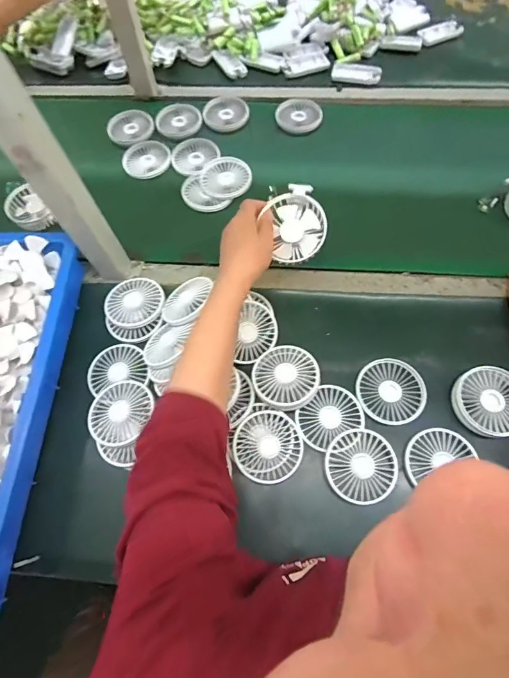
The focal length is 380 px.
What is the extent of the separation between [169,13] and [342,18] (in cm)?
36.4

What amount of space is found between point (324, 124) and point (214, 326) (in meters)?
0.55

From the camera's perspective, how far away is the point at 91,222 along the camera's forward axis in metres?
0.49

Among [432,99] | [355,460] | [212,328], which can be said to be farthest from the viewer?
[432,99]

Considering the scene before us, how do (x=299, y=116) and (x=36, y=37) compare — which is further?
(x=36, y=37)

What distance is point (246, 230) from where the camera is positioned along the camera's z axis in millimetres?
460

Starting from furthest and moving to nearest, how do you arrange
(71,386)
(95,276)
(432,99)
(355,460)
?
1. (432,99)
2. (95,276)
3. (71,386)
4. (355,460)

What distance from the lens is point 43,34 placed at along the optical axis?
827mm

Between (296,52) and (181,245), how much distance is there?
49.1 cm

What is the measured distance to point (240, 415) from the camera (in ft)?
1.65

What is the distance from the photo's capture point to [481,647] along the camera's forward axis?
0.18 metres

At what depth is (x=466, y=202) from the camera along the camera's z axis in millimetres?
639

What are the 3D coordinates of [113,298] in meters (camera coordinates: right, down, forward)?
(-0.213, -0.061, 0.574)

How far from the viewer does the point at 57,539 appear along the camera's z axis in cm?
47.1

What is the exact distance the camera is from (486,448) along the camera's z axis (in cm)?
51.9

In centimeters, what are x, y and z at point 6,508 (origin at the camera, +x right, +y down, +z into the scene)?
(-27.5, 18.7, 42.0)

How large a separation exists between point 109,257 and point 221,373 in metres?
0.27

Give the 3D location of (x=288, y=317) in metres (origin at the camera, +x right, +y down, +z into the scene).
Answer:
(0.051, -0.032, 0.563)

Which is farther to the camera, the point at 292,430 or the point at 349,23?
the point at 349,23

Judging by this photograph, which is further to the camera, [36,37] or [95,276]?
[36,37]

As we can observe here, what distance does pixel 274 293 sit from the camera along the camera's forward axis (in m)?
0.57

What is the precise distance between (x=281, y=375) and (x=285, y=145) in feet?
1.64

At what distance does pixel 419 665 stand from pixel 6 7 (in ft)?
3.70
